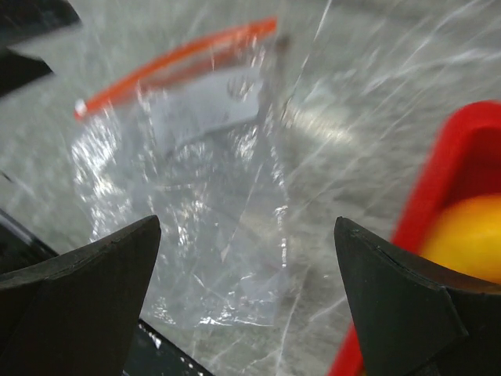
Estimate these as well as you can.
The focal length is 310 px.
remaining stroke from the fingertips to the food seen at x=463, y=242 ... 0.006 meters
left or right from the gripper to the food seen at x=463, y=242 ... right
